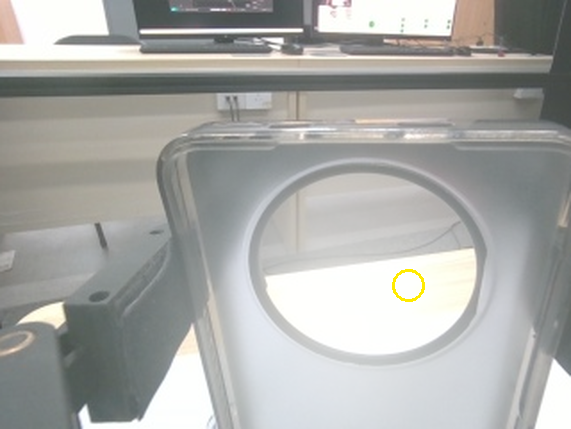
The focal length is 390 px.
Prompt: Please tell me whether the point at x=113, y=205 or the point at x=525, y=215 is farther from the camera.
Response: Of the point at x=113, y=205 and the point at x=525, y=215, the more remote from the camera is the point at x=113, y=205.

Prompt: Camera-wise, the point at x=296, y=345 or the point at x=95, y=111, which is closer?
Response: From the camera's viewpoint, the closer of the point at x=296, y=345 and the point at x=95, y=111 is the point at x=296, y=345.

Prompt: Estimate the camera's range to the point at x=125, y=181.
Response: The point at x=125, y=181 sits 126.6 centimeters from the camera.

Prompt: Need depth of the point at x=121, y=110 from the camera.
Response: The range from the camera to the point at x=121, y=110 is 117.7 centimeters.

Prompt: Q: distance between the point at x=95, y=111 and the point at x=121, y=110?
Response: The point at x=95, y=111 and the point at x=121, y=110 are 7.2 centimeters apart.

